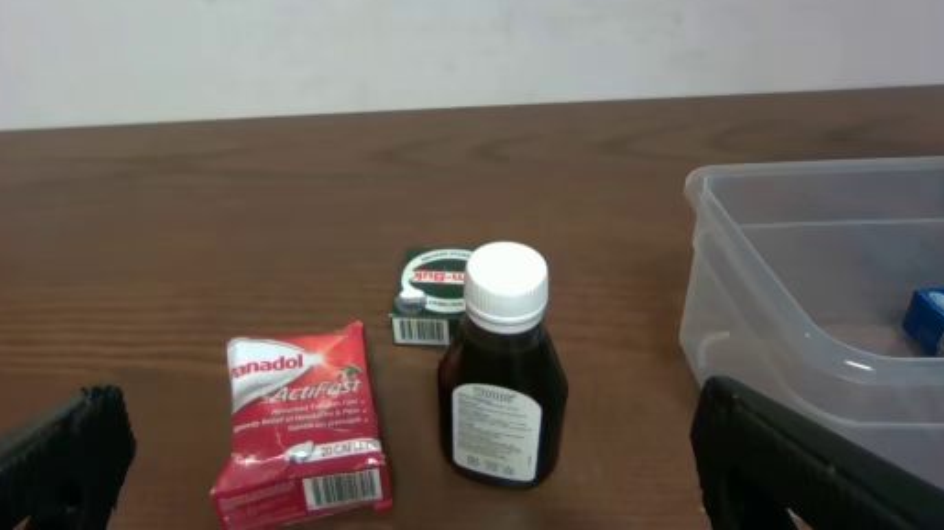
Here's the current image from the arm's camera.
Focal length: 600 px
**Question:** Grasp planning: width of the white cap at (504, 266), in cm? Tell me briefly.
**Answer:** To fit around the white cap at (504, 266), the fingers should spread 2.9 centimetres.

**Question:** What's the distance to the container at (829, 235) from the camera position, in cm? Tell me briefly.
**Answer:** The distance from the camera to the container at (829, 235) is 30.0 centimetres.

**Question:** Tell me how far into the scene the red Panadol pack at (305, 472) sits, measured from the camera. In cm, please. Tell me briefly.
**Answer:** The camera is separated from the red Panadol pack at (305, 472) by 23.7 centimetres.

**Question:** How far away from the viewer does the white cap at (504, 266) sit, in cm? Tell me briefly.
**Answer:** The white cap at (504, 266) is at a depth of 21.4 centimetres.

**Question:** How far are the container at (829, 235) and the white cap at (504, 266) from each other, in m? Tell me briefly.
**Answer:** The container at (829, 235) and the white cap at (504, 266) sit about 0.200 metres from each other.

